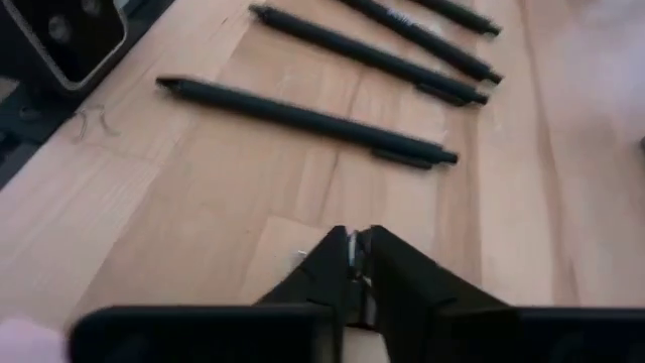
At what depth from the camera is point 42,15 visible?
104 mm

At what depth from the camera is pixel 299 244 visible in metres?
0.12

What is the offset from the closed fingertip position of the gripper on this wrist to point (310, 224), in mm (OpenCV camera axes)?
(-16, -2, 19)

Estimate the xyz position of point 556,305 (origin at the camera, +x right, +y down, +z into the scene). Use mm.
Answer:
(97, 51, 135)

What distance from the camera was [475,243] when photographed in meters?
0.14

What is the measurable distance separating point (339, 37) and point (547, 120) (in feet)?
0.44

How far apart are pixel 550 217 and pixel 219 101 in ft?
0.54

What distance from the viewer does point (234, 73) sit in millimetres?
156

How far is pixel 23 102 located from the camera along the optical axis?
0.12m

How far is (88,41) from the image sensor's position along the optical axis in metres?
0.12

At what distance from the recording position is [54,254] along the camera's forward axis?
0.337 feet

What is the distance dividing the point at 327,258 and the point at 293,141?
0.253ft

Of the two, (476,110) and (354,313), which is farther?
(476,110)

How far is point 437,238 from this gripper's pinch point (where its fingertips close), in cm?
4.8

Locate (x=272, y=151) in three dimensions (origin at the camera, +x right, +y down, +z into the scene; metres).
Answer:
(-0.022, -0.013, 0.140)

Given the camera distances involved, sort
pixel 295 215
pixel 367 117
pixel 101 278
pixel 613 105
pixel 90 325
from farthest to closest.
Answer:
pixel 613 105
pixel 367 117
pixel 295 215
pixel 101 278
pixel 90 325

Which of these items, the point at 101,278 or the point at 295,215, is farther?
the point at 295,215

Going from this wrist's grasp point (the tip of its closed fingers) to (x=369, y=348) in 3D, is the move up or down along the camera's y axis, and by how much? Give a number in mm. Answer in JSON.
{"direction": "down", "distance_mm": 38}

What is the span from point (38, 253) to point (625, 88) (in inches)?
13.60

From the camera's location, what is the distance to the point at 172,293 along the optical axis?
0.10 m

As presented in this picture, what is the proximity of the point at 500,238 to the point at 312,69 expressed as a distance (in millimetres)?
121

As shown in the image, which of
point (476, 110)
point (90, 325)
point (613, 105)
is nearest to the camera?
point (90, 325)

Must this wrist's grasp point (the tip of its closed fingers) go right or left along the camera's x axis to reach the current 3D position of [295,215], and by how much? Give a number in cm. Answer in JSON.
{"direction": "left", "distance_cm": 2.2}

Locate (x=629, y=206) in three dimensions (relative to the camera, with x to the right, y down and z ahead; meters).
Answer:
(0.165, 0.013, 0.175)

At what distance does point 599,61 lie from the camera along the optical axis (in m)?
0.24

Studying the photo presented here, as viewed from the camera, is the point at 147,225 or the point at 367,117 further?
the point at 367,117

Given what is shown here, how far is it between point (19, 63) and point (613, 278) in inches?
9.89
